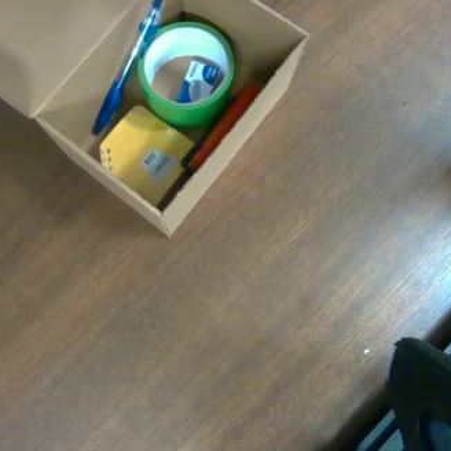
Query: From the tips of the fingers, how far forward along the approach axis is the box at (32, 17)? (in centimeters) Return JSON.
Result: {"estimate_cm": 33.3}
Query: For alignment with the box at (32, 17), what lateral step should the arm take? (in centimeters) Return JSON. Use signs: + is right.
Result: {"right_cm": -12.3}
